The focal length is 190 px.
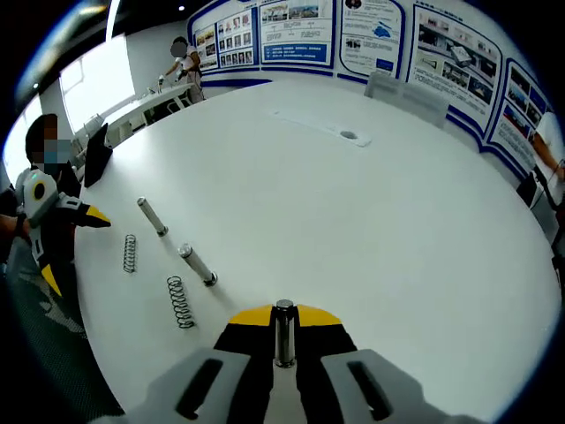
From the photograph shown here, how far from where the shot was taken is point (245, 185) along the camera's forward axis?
25.9 cm

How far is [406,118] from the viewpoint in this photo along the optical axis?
548 millimetres

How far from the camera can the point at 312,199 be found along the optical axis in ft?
0.79

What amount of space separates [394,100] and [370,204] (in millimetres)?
800

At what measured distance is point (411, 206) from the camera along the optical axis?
0.771 feet

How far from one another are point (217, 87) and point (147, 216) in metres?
4.15

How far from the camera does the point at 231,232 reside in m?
0.21

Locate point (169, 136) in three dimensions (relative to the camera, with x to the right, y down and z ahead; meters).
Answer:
(-0.328, -0.228, 0.410)

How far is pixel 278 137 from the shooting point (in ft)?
1.17

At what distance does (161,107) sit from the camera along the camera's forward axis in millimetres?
1656

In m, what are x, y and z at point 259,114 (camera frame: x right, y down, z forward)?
(-0.073, -0.289, 0.459)

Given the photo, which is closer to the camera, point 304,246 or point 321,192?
point 304,246

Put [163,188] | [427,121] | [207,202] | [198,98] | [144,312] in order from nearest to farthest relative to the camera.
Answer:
[144,312] → [207,202] → [163,188] → [427,121] → [198,98]

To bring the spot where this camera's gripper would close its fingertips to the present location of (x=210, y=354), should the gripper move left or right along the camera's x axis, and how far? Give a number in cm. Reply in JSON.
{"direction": "left", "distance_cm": 3.3}

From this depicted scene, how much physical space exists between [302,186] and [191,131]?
372 mm

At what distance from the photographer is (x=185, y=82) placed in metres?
1.67

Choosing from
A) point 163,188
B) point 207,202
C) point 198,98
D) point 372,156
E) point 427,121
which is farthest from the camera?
point 198,98

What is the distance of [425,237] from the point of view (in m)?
0.20

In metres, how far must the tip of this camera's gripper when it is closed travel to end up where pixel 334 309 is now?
0.05

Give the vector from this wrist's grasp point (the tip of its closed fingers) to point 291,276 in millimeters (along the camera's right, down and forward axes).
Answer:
(1, -5, 47)

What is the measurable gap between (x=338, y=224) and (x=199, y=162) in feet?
0.86

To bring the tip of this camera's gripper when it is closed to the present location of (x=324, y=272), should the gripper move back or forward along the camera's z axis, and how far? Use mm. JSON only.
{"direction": "forward", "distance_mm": 50}

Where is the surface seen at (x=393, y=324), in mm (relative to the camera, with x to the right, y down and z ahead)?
(103, 102, 135)

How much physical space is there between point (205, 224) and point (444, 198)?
397 millimetres

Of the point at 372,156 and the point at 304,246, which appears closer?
the point at 304,246

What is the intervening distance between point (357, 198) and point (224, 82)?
12.820 ft
